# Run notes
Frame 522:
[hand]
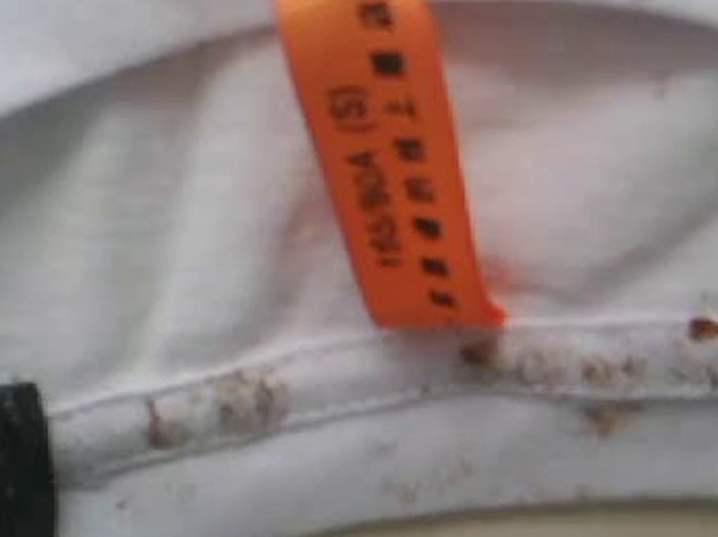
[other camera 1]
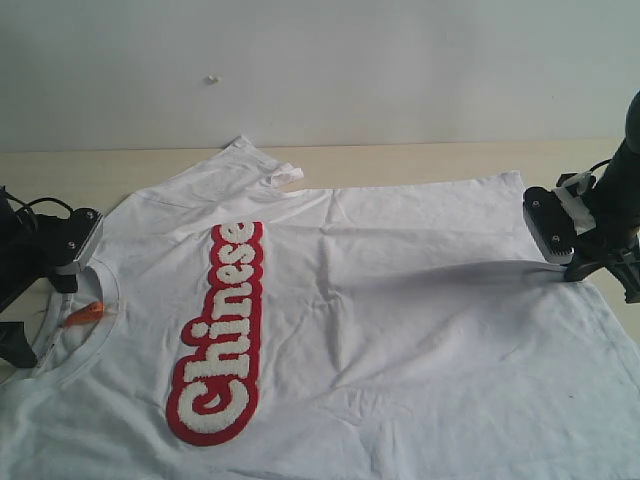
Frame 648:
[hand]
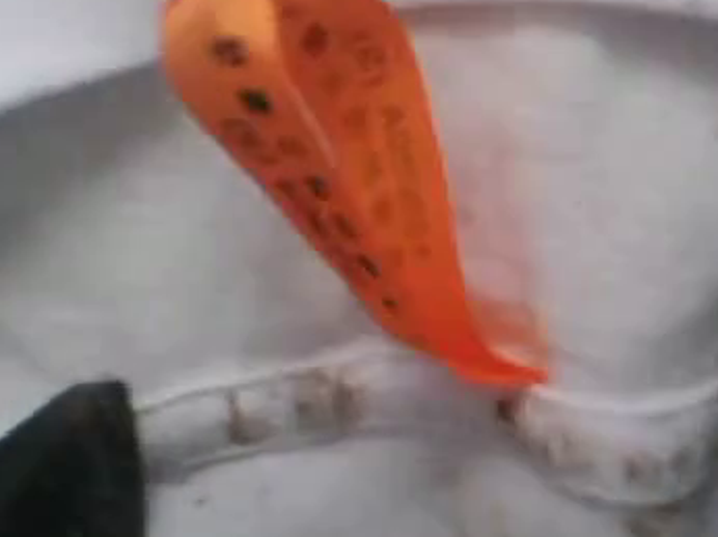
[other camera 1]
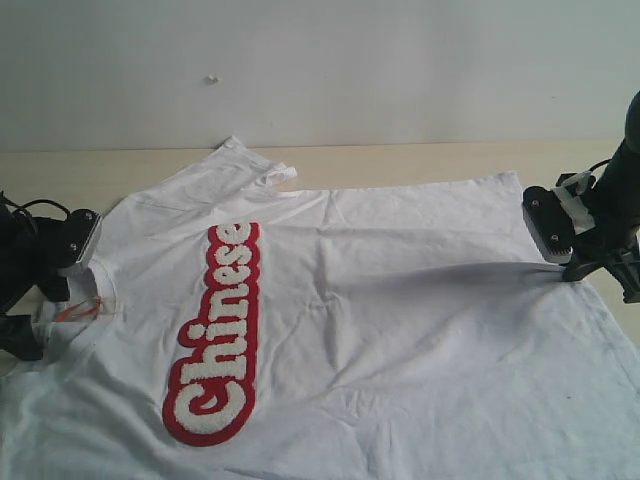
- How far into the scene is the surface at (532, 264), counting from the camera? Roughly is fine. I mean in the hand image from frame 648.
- 108 mm
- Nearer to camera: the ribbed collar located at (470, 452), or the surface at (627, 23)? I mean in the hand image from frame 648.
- The surface at (627, 23)
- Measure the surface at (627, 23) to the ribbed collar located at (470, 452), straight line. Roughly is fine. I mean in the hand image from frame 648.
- 53 mm
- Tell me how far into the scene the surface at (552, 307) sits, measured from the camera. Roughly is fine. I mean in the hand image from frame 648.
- 109 mm
